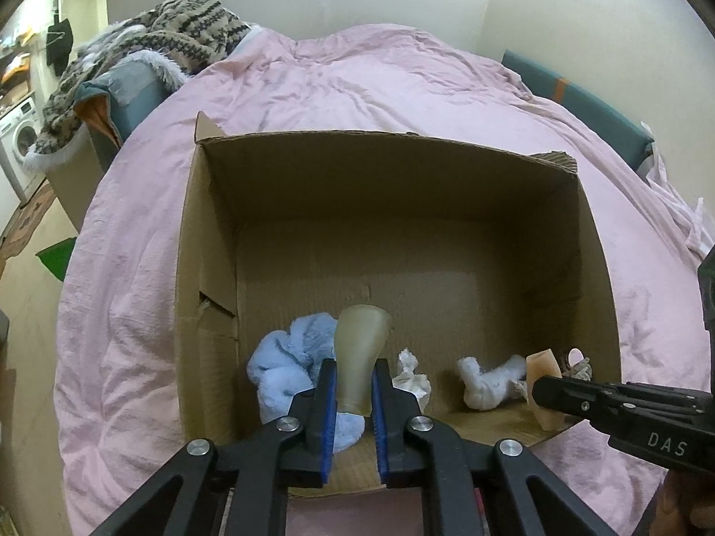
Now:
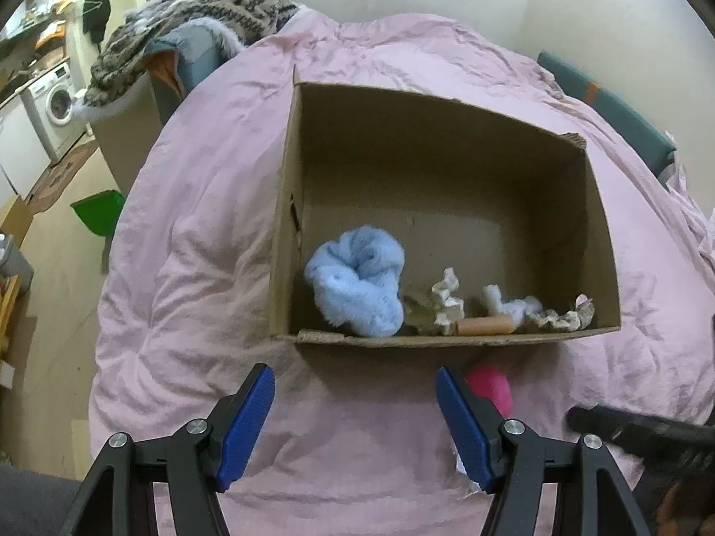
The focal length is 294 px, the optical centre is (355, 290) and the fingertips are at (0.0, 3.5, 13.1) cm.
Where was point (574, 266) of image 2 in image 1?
[565, 313]
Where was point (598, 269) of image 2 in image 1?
[594, 319]
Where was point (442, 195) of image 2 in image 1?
[404, 247]
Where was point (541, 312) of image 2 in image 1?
[528, 377]
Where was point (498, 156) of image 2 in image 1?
[470, 193]
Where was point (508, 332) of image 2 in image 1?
[489, 408]
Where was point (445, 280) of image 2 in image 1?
[404, 371]
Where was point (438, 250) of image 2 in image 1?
[402, 319]
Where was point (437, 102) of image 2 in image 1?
[389, 138]
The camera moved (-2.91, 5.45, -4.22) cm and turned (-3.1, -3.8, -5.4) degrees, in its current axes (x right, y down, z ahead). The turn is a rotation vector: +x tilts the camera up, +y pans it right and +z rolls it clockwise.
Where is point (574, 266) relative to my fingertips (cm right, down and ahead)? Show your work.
In image 1: (565, 313)
Lens distortion: too large to triangulate
Depth by eye ≈ 24.2 cm
Right of the camera ≈ 22.7 cm
Down from the camera ≈ -2.5 cm
Offset = (right, down, depth) − fingertips = (22.7, -2.5, 24.2) − (0.0, 3.5, 13.1) = (22.7, -6.0, 11.1) cm
If I closed now, would that point be between the fingertips? no
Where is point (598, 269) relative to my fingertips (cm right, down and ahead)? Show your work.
In image 1: (594, 319)
Lens distortion: too large to triangulate
Depth by eye ≈ 20.8 cm
Right of the camera ≈ 23.1 cm
Down from the camera ≈ -2.0 cm
Offset = (right, down, depth) − fingertips = (23.1, -2.0, 20.8) − (0.0, 3.5, 13.1) = (23.1, -5.5, 7.7) cm
If I closed now, would that point be between the fingertips? no
